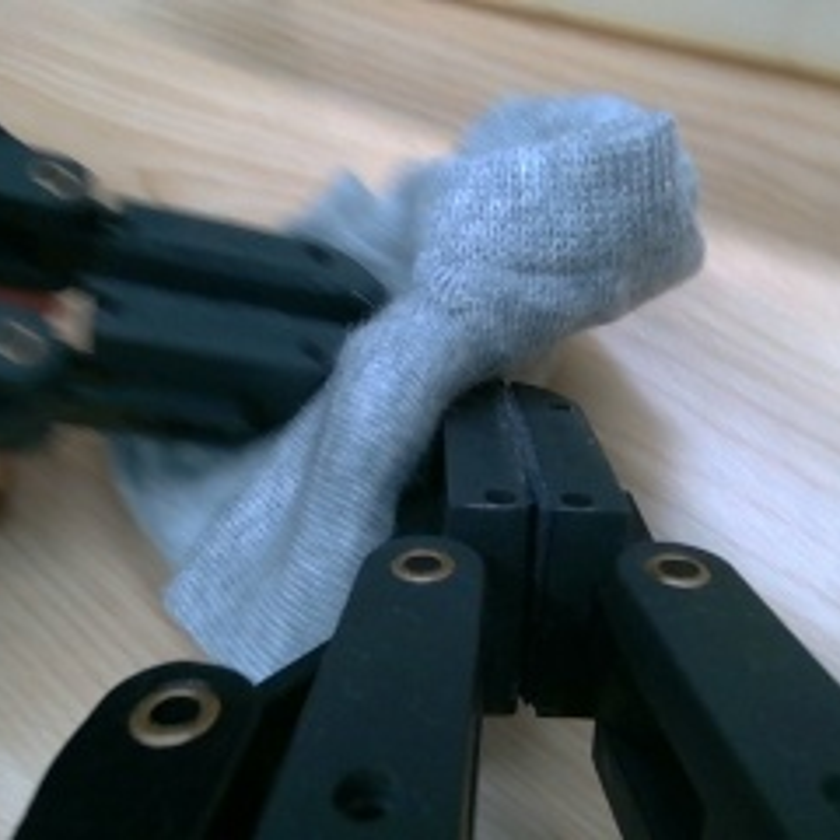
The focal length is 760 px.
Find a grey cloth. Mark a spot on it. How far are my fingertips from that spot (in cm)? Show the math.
Where the fingertips would meet: at (503, 464), depth: about 11.2 cm
Grey cloth: at (523, 236), depth: about 8.2 cm
Forward = object depth - fingertip depth = 8.2 - 11.2 = -3.0 cm
Right of the fingertips: about 0.0 cm
Down from the fingertips: about -2.6 cm
Total distance = sqrt(forward^2 + right^2 + down^2) = sqrt((-3.0)^2 + 0.0^2 + (-2.6)^2) = 4.0 cm
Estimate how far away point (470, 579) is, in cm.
6.6
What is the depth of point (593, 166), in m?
0.081
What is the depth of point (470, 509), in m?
0.073
